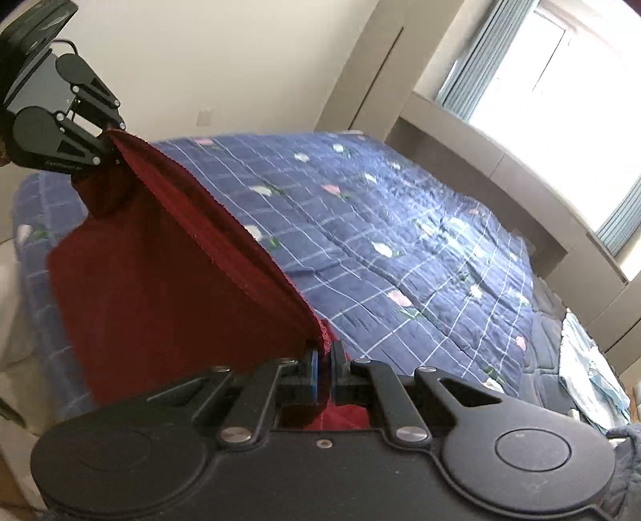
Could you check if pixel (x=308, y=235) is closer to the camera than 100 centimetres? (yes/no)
Yes
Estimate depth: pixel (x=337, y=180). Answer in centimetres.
78.7 centimetres
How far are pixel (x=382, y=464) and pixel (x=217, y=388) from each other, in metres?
0.050 metres
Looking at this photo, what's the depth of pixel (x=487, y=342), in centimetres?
53.4 centimetres
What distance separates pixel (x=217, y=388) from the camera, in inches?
3.0 inches
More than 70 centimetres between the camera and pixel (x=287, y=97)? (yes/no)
Yes
